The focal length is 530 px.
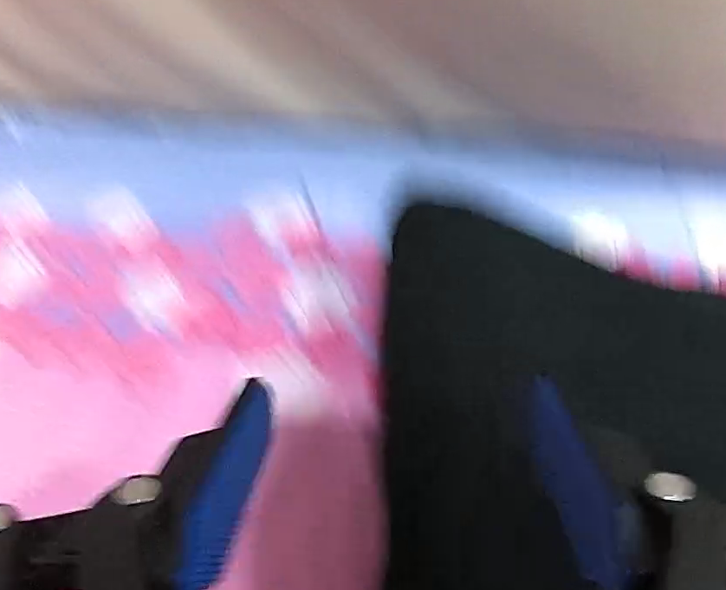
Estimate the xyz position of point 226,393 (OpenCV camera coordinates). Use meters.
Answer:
(-0.065, 0.048, 0.247)

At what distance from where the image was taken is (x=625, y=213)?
32.7 cm

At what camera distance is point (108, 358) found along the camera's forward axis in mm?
258

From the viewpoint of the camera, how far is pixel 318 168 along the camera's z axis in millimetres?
359

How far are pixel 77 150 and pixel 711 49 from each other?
1.485 feet

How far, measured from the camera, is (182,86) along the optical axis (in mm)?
336

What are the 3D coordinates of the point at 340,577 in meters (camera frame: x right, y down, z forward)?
(-0.011, 0.112, 0.189)

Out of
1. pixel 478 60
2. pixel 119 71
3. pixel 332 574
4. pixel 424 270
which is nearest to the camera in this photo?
pixel 332 574

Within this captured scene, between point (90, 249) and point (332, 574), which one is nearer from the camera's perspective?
point (332, 574)

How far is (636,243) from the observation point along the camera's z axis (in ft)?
1.023

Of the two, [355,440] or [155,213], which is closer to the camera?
[355,440]

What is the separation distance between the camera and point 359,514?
20.8 cm

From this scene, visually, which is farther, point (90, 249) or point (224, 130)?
point (224, 130)

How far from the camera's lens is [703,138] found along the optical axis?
298 millimetres

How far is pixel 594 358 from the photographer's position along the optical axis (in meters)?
0.203

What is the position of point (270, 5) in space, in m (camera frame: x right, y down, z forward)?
(-0.055, -0.161, 0.266)

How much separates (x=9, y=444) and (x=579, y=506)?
0.256m

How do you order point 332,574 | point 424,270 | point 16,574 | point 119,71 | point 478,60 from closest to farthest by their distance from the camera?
point 16,574
point 332,574
point 424,270
point 478,60
point 119,71

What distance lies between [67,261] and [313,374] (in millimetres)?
183

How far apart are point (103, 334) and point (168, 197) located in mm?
117

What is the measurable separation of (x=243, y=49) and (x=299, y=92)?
0.158ft

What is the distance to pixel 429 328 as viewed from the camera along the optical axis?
0.217m

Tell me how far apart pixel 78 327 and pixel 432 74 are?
253 millimetres
